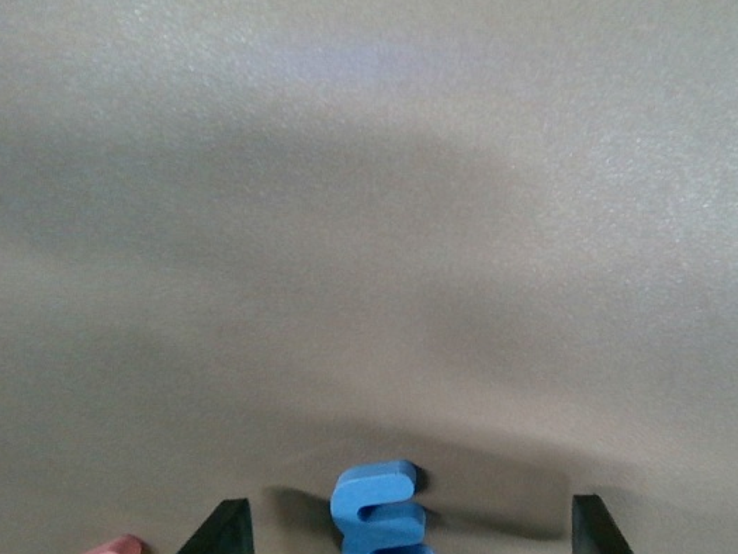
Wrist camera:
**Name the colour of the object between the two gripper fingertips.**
Blue

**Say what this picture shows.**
A chunky blue curvy object, shaped like a letter or number, sits between two dark gripper fingertips on a plain greyish surface.

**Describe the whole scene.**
A plain, slightly shiny grey-beige surface with soft shadows fills most of the view. At the bottom edge, a blue curvy object like a letter or number is partly in view between two dark gripper fingertips. A bit of something pinkish-red shows near the bottom left.

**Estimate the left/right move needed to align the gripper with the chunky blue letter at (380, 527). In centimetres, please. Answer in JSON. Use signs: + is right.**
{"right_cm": -0.8}

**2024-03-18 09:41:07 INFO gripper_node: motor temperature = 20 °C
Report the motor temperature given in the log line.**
The motor temperature is 20 °C.

